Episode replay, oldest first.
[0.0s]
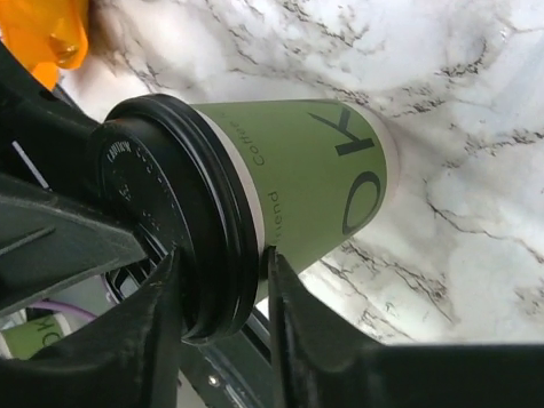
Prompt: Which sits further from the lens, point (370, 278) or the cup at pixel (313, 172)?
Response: Point (370, 278).

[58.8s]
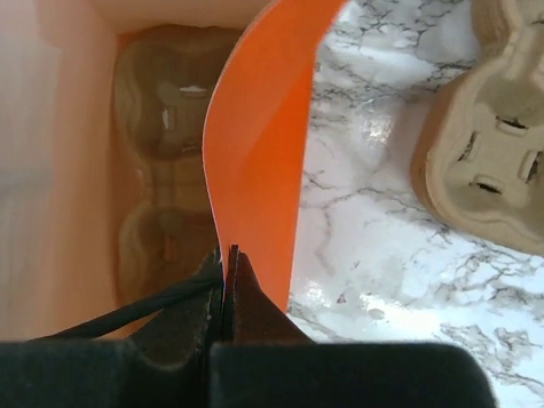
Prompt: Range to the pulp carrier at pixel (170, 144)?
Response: 30.6 cm.

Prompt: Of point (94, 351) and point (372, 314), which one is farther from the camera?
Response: Point (372, 314).

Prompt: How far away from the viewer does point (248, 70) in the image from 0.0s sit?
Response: 26.1 cm.

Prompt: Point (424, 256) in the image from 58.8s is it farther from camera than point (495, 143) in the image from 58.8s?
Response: Yes.

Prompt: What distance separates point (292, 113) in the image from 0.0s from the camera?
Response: 17.4 cm.

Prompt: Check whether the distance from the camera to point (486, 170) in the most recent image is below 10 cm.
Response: No.

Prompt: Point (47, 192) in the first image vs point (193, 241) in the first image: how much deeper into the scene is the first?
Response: 3.1 cm.

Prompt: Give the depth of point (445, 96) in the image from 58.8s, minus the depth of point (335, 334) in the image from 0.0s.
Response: 19.8 cm.

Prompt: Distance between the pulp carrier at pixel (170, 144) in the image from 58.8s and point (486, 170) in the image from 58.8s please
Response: 21.2 cm.

